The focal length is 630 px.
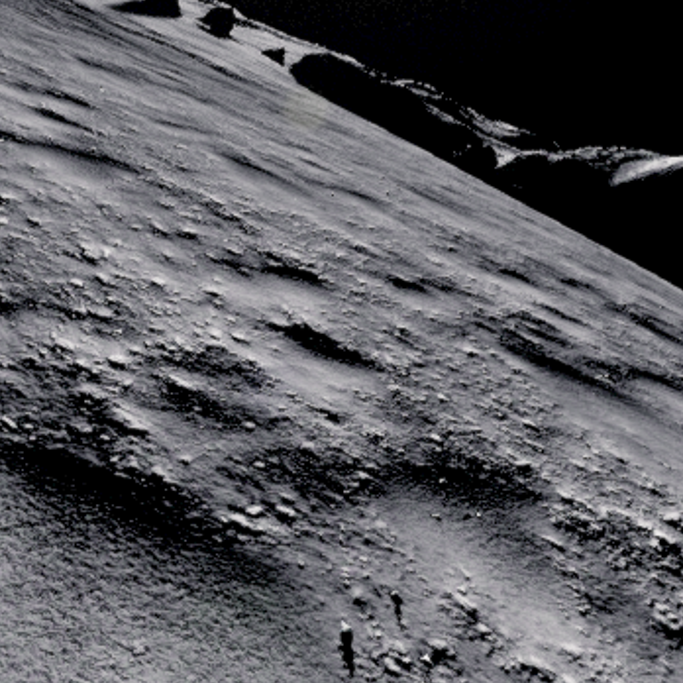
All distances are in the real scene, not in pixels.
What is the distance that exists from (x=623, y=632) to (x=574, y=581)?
9.3 inches

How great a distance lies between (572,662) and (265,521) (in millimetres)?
1201

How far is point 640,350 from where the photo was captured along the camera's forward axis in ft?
23.9

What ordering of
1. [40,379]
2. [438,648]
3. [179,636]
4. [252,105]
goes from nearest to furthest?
[179,636] < [438,648] < [40,379] < [252,105]

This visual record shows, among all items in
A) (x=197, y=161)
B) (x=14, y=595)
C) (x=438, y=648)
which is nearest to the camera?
(x=14, y=595)

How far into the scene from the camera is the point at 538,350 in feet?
18.5

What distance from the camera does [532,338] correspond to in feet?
19.3

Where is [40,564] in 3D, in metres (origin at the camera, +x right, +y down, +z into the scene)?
(-0.88, 0.62, 1.89)

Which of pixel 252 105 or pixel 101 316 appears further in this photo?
pixel 252 105

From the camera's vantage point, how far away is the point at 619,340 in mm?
7274

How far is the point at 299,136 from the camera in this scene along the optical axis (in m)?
11.0

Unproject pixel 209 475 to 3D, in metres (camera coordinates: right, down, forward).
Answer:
(-0.52, 0.50, 2.53)

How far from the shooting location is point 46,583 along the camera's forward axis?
1.85m

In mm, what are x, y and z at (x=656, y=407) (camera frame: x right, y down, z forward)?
(2579, 473, 5617)

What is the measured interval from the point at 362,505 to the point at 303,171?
20.7ft

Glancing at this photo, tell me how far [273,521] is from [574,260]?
379 inches

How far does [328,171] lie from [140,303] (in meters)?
6.18

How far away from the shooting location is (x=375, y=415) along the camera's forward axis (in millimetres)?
3503

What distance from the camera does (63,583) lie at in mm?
1881

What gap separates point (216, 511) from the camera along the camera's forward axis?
240cm

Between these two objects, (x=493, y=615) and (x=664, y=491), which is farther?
(x=664, y=491)

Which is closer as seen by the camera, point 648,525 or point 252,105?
point 648,525

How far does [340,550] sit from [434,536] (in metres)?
0.51
